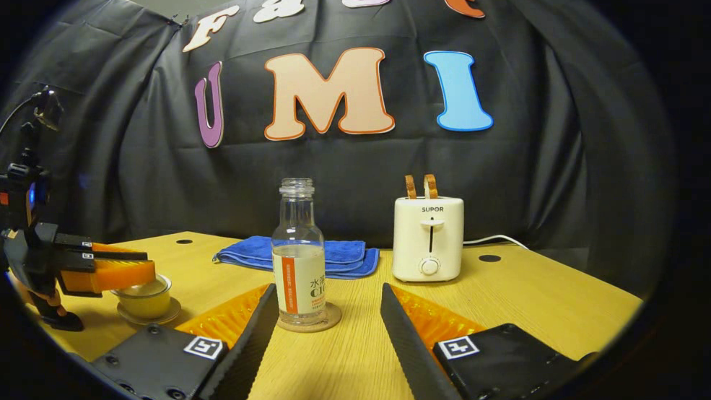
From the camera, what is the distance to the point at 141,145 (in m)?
0.710

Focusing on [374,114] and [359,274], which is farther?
[374,114]

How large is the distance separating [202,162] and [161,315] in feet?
2.223

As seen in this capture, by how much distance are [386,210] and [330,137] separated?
26.7 centimetres

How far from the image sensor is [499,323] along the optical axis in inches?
8.14

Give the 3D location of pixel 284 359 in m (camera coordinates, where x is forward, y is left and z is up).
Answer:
(0.170, 0.064, -0.182)

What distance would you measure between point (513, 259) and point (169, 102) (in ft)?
4.410

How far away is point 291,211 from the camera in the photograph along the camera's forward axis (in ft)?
0.764

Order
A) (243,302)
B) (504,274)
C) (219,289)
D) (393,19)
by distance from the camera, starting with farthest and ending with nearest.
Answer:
(393,19), (504,274), (219,289), (243,302)

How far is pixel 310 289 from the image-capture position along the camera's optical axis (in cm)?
23.1

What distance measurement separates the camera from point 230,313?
0.096 m

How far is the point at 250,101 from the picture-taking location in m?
0.633

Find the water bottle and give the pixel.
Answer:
(299, 251)

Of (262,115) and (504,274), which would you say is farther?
(262,115)

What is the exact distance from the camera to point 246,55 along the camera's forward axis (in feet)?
2.034

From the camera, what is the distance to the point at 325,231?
63.3 centimetres

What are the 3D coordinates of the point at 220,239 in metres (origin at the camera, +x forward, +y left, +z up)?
(0.657, 0.437, -0.153)

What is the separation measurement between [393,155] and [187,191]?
74.0 cm
